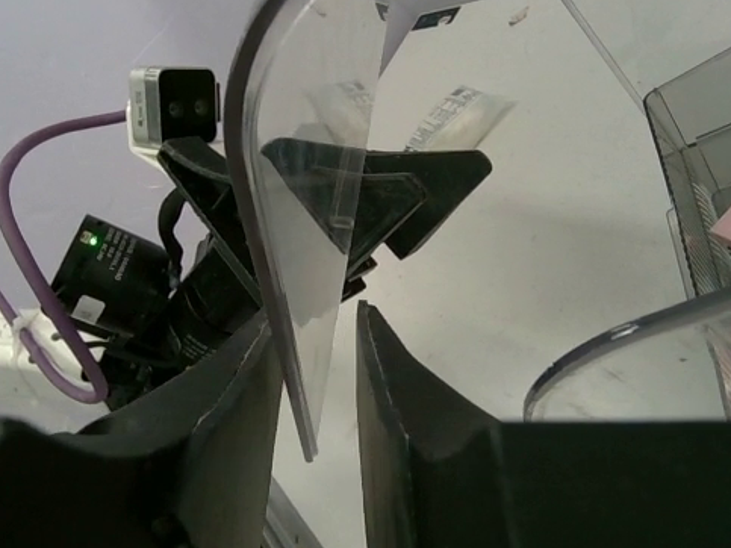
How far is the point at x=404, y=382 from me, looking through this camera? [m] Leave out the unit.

0.094

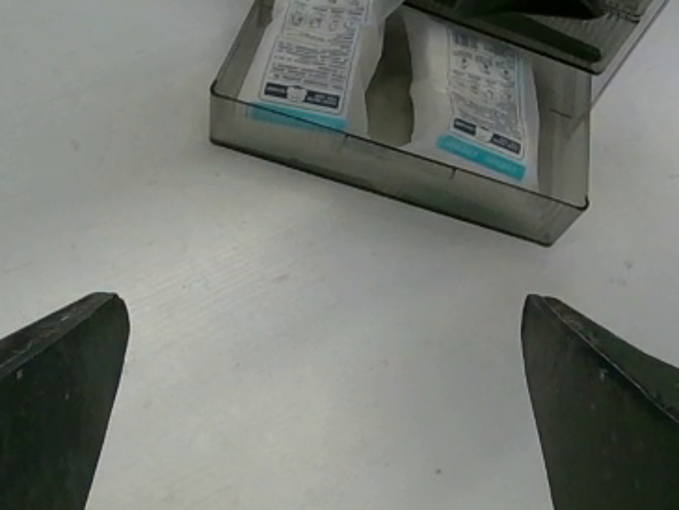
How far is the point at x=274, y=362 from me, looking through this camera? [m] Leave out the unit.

0.406

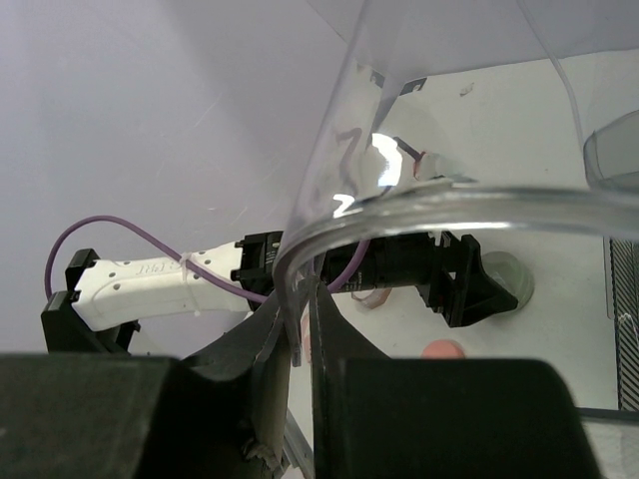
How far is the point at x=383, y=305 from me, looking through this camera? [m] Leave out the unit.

0.616

